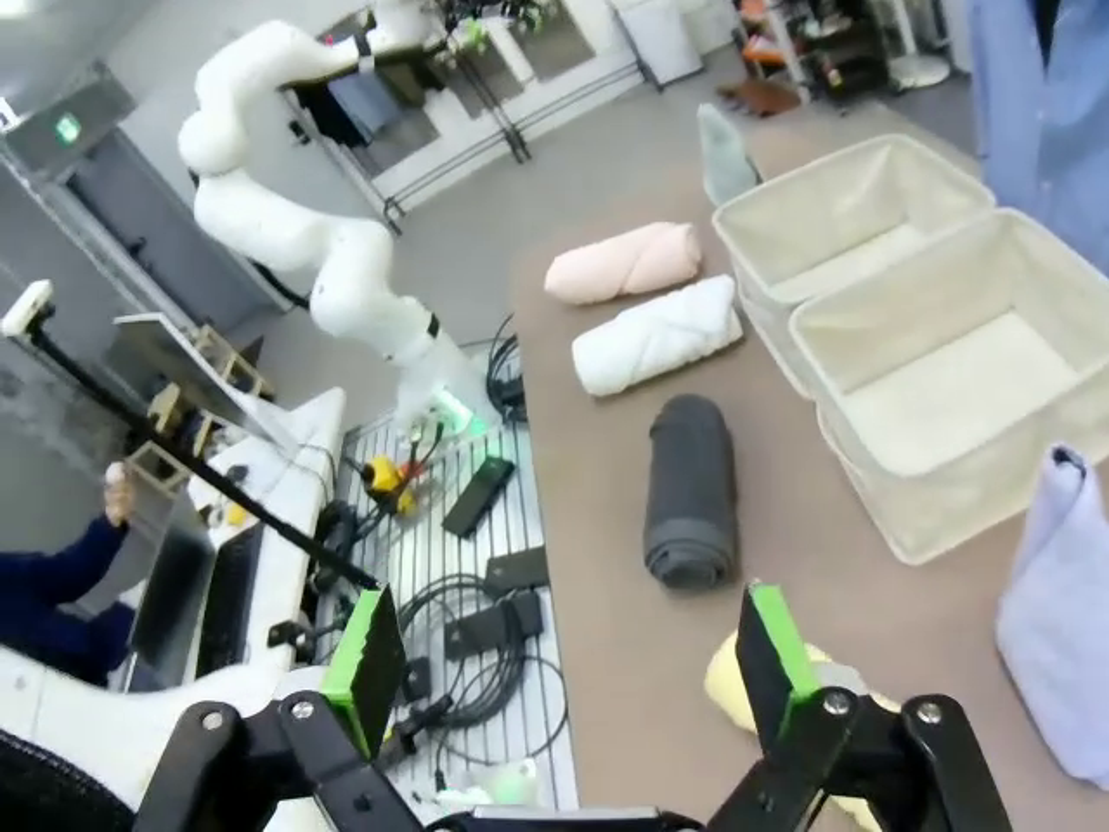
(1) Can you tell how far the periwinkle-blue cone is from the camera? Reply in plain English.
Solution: 11.9 in or so.
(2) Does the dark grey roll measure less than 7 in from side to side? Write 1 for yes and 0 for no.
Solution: 1
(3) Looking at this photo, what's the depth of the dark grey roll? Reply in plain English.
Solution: Its depth is about 22.1 in.
